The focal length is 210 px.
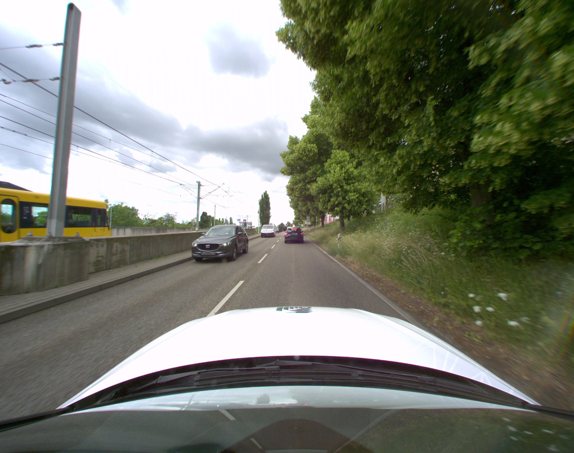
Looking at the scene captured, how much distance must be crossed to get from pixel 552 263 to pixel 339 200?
11620mm

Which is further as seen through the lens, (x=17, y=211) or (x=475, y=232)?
(x=17, y=211)

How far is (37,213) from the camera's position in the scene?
10406mm

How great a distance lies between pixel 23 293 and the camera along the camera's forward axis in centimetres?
456

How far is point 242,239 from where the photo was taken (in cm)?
1147

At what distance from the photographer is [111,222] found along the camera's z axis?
14.8m

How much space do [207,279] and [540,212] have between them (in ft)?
25.3

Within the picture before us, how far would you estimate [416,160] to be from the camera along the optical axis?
418cm

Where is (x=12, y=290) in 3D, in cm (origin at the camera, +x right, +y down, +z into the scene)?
(-581, 134, 447)

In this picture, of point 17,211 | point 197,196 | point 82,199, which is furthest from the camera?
point 197,196

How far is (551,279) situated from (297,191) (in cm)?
1579

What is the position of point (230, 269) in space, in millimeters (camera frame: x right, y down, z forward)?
(-2208, 1594, 7891)

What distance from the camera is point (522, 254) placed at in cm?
415

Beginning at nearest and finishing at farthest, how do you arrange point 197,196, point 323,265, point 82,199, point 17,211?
point 323,265, point 17,211, point 82,199, point 197,196

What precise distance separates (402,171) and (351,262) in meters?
4.76

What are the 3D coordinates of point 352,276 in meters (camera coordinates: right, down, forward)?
(1.89, 1.55, 6.57)

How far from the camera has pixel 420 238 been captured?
20.9 ft

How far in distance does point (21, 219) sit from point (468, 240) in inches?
653

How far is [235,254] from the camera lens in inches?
410

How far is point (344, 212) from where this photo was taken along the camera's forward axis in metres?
15.3

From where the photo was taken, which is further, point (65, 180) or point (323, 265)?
point (323, 265)

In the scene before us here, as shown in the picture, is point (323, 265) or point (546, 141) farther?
point (323, 265)

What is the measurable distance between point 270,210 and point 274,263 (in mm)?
55875
